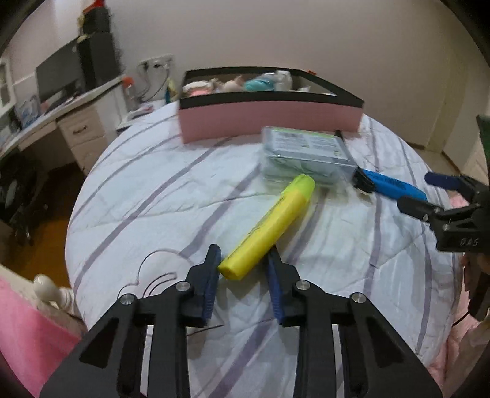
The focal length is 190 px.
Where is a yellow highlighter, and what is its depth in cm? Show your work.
Pixel: (269, 220)
Endpoints: (260, 220), (280, 237)
Apparent size = √((280 − 260)² + (237 − 220)²) = 26 px
Actual size ≈ 1.6 cm
Depth = focal length × actual size ÷ apparent size = 190 × 1.6 ÷ 26 = 11.7 cm
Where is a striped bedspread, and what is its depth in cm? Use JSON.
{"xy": [153, 190], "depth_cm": 16.0}
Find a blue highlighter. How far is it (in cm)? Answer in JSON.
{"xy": [389, 185], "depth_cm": 15.6}
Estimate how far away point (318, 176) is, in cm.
16.0
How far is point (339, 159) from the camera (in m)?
0.149
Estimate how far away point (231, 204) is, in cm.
15.0
